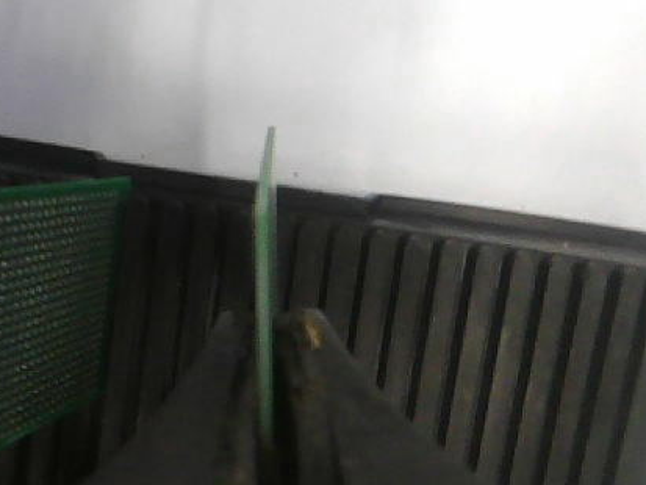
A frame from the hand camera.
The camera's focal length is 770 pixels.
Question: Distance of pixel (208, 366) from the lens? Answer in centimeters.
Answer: 10.4 centimeters.

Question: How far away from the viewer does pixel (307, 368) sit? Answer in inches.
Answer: 4.0 inches.

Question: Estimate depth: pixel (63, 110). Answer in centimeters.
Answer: 23.4 centimeters.

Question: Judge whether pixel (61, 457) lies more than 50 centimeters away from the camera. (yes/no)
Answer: No.

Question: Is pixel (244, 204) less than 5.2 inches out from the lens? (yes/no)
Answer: No.

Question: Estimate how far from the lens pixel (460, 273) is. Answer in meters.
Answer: 0.211 meters.

